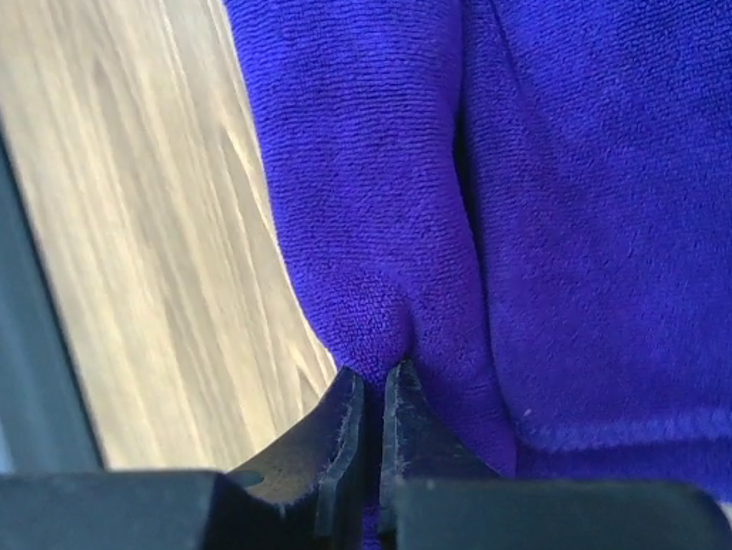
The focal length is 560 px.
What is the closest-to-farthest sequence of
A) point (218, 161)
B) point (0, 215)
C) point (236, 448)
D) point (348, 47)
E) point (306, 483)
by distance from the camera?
point (306, 483) < point (348, 47) < point (218, 161) < point (236, 448) < point (0, 215)

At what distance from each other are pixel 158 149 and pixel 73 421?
19.8 cm

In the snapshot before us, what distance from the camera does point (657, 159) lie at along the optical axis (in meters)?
0.120

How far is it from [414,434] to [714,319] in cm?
7.6

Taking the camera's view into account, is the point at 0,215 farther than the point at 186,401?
Yes

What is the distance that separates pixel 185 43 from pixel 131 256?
105 mm

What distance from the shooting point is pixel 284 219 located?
0.444 ft

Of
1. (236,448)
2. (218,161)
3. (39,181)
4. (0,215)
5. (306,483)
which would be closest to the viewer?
(306,483)

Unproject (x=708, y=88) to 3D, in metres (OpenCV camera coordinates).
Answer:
(0.070, -0.038, 0.112)

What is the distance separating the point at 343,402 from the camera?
10.9 cm

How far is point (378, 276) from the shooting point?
0.430 feet

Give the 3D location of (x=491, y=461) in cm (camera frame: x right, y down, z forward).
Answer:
(3.3, 4.9, 14.4)

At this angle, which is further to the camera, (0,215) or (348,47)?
(0,215)

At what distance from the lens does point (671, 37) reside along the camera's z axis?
11.4 cm

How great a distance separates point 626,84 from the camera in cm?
12.0

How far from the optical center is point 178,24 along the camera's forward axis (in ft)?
0.750

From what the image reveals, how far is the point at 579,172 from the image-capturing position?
5.10 inches

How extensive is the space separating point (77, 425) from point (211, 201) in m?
0.201

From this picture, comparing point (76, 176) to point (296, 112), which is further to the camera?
point (76, 176)

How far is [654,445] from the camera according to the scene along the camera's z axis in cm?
13.1

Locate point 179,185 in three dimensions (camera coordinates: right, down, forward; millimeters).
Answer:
(-79, -38, 245)

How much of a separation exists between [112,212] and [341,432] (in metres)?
0.230
